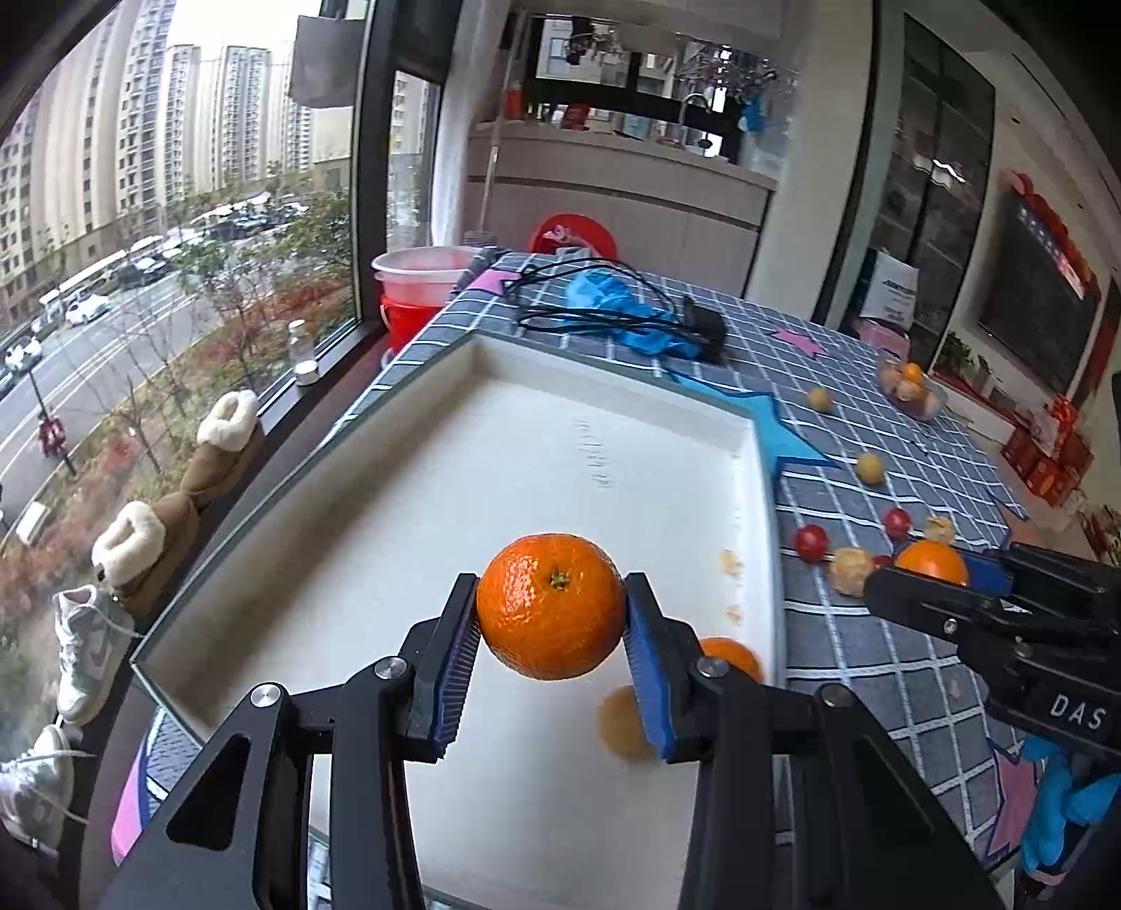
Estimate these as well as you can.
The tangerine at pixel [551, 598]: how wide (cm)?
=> 3.6 cm.
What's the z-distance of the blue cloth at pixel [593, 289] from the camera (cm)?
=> 43.1 cm.
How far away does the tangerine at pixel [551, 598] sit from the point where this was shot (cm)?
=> 9.4 cm.
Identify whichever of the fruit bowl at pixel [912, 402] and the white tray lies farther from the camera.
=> The fruit bowl.
